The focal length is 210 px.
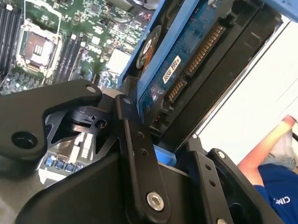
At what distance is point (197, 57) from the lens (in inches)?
3.71

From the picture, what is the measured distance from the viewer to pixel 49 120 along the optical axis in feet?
0.281

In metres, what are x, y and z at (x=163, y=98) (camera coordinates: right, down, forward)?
(0.007, -0.007, 0.105)

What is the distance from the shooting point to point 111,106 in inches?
4.26

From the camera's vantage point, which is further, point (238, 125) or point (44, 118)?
point (238, 125)

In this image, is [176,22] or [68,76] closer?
[176,22]

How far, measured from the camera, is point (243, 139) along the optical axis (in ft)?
1.983

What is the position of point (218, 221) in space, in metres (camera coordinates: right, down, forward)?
(0.023, 0.036, 0.070)

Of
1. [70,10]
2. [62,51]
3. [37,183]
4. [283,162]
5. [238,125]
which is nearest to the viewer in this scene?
[37,183]

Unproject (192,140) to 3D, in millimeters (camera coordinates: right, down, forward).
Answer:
(23, 15, 114)

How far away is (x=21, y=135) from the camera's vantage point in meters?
0.065

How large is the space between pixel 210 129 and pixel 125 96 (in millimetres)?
493

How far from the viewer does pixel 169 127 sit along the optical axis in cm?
10.7

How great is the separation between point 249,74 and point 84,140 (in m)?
0.415

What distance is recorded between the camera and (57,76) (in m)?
0.444

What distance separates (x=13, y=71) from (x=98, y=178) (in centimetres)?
46.7

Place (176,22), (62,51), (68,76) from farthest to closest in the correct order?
(68,76), (62,51), (176,22)

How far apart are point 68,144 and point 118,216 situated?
42.7 centimetres

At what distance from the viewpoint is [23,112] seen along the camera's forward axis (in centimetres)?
7.0

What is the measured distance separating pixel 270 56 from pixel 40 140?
1.729 ft

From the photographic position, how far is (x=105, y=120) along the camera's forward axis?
105 mm

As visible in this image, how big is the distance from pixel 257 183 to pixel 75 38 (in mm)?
830

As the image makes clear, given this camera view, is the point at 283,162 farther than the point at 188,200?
Yes
